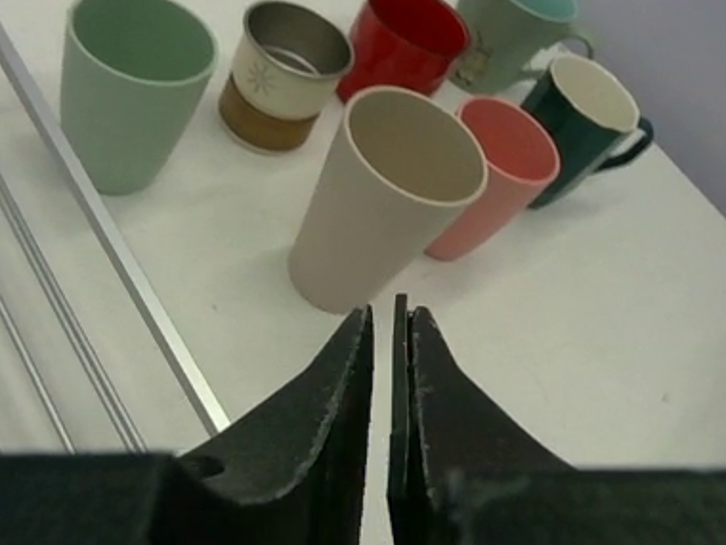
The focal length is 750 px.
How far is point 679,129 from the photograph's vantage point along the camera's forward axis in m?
0.818

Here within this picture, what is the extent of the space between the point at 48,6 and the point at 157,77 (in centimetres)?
14.7

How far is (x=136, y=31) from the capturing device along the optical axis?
0.431 metres

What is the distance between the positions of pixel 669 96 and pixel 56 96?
0.646 m

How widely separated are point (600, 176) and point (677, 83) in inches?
8.05

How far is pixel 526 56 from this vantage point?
0.653 meters

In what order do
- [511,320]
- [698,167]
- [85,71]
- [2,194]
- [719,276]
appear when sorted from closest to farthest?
[85,71], [2,194], [511,320], [719,276], [698,167]

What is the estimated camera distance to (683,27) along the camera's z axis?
781 mm

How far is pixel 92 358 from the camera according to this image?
39.3 cm

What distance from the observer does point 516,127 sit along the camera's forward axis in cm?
51.3

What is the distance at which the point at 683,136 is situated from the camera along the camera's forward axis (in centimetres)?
81.9

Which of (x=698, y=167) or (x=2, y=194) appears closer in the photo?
(x=2, y=194)

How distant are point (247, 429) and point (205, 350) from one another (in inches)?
13.44

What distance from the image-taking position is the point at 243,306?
451mm

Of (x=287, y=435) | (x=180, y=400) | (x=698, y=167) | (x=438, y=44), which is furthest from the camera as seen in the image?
(x=698, y=167)

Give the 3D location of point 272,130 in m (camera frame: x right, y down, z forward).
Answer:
(-0.062, -0.098, 0.514)

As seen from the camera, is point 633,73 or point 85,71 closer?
point 85,71

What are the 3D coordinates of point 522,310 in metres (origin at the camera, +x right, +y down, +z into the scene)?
(0.118, 0.028, 0.546)

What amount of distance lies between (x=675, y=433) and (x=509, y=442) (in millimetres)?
20

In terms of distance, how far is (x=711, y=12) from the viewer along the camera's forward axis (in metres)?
0.753

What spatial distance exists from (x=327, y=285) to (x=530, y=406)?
16.0cm

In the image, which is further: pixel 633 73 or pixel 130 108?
pixel 633 73

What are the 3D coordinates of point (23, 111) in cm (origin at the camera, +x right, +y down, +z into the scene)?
(-20.7, -9.9, 46.7)
